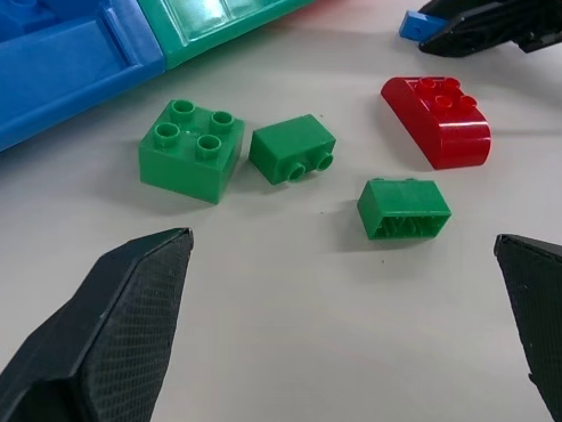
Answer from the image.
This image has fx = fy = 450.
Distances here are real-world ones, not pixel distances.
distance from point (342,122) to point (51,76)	12.7 cm.
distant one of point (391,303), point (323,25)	Point (323,25).
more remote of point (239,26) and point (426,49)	Point (426,49).
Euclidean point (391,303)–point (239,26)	13.9 cm.
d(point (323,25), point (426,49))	6.7 cm.
